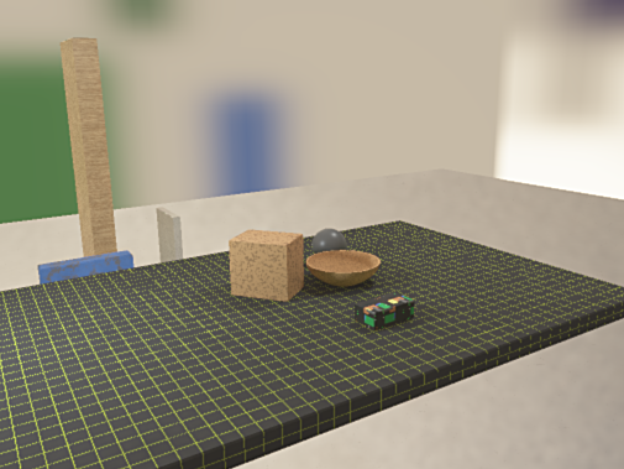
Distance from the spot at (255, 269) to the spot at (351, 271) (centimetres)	20.0
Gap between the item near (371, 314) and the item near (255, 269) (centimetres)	12.7
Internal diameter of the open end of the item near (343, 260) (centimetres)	12.3
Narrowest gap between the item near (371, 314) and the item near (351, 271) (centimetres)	8.3
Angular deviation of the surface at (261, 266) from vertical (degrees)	0
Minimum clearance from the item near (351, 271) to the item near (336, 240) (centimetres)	1.0
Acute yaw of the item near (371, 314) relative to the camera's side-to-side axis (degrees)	36
